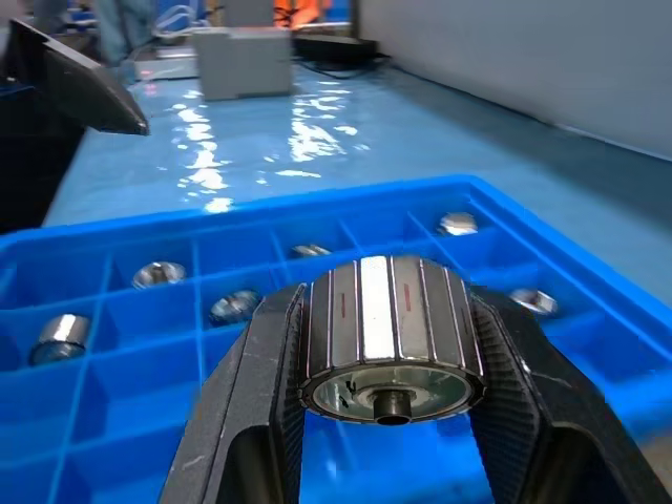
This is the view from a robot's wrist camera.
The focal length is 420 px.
Prompt: Under 100 millimetres from the camera, the spot at (108, 386)?
Response: no

Prompt: Quick one: depth of the spot at (538, 377), in mm? No need to be exact. Don't use digits.
Response: sixty-four millimetres

Prompt: Tell me if the spot at (269, 447) is farther away than the spot at (365, 274).
Response: no

Prompt: Straight-line distance, the spot at (365, 274) to the spot at (341, 353), in mm? No need to be exact. Don't use digits.
Response: eighteen millimetres

Prompt: Any idea how far the spot at (82, 449) is from the spot at (538, 377), in mm? No need to be exact. Don't use digits.
Response: one hundred sixty-six millimetres

Prompt: please estimate depth for the spot at (82, 449)
In mm, please. No need to be exact. Don't use digits.
Response: one hundred fifty-five millimetres

